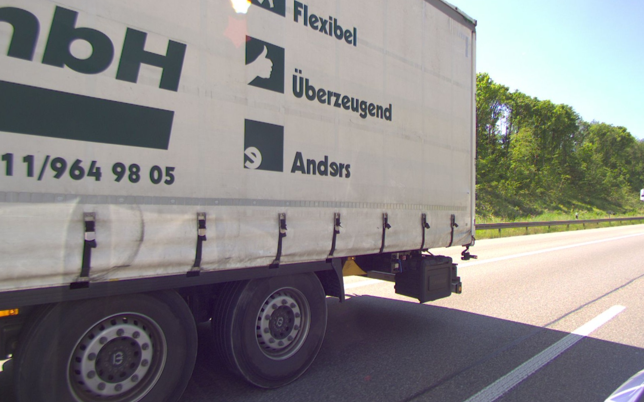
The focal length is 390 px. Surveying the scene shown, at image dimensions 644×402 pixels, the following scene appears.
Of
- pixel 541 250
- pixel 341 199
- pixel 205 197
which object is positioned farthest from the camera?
pixel 541 250

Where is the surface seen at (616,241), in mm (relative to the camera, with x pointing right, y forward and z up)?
(13205, 18431, -1771)

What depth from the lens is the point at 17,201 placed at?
200cm

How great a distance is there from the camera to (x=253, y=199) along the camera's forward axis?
9.49 ft

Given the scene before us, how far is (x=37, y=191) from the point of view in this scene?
1948 mm

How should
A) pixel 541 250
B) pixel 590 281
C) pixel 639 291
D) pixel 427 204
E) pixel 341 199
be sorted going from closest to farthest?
pixel 341 199 → pixel 427 204 → pixel 639 291 → pixel 590 281 → pixel 541 250

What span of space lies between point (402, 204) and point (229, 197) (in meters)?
2.12

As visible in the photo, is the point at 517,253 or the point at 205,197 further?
the point at 517,253

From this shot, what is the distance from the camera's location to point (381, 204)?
13.1 feet

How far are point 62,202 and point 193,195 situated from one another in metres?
0.75

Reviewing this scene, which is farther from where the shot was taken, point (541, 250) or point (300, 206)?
point (541, 250)

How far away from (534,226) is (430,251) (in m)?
25.4

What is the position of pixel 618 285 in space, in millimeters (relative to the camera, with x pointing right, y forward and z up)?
(5743, 7957, -1585)

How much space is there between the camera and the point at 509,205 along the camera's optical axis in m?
63.3

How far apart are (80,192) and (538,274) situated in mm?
9620

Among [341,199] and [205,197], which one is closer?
[205,197]

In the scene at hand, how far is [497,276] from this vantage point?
347 inches

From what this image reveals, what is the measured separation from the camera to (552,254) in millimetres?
13096

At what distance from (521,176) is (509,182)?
9.64 metres

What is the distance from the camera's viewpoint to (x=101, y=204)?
7.72ft

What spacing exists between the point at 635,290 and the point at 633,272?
2.70 m

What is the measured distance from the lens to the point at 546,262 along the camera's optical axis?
36.6 ft

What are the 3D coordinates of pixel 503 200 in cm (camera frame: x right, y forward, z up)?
(2859, 6383, 10)
